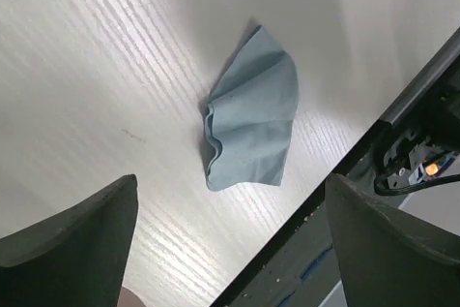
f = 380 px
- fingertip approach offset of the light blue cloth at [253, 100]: 9.6cm
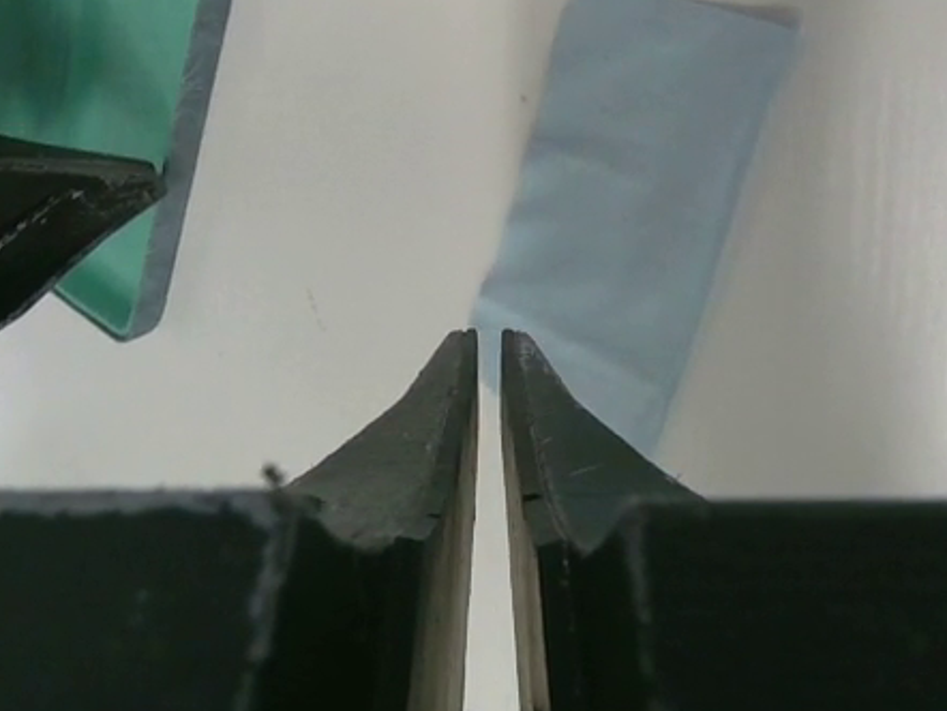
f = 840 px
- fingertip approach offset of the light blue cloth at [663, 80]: 10.6cm
